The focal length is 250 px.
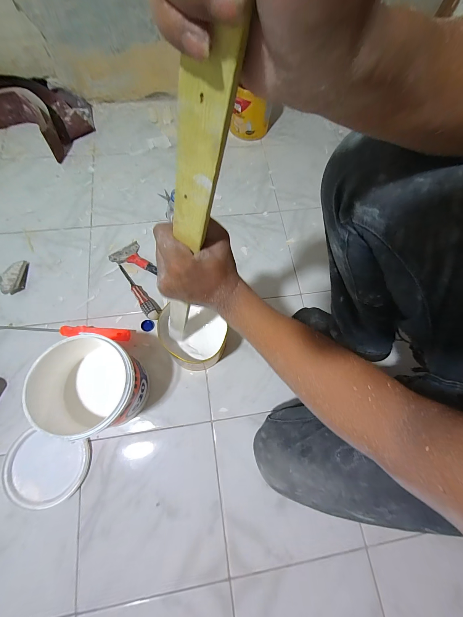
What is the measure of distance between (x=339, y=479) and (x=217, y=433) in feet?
0.96

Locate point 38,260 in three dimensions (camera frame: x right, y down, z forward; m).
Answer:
(-0.566, -0.142, 0.748)

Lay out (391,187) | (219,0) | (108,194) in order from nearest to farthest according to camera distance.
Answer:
(219,0) < (391,187) < (108,194)

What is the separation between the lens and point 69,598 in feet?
1.66

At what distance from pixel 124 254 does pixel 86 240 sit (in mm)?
141

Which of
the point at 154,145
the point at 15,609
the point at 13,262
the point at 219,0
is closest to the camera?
the point at 219,0

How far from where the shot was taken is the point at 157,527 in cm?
54.6

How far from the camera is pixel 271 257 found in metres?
0.79

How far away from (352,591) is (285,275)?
2.455ft

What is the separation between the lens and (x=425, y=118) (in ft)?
0.61

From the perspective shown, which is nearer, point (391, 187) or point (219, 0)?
point (219, 0)

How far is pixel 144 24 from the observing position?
32.53 inches

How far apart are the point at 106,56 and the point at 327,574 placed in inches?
62.64

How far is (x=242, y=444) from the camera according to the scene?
60.6cm

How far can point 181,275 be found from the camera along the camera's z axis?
260 millimetres

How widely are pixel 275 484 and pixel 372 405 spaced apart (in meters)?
0.33

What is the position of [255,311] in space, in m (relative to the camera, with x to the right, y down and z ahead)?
(0.028, 0.003, 0.298)

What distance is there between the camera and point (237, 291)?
30.3 centimetres

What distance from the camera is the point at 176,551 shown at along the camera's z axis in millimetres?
533

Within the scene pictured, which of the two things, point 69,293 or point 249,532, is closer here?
point 249,532

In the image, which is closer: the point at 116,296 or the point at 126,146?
the point at 116,296

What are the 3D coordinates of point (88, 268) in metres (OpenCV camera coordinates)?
(-0.418, -0.116, 0.745)

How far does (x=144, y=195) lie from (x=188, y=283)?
71.4 cm
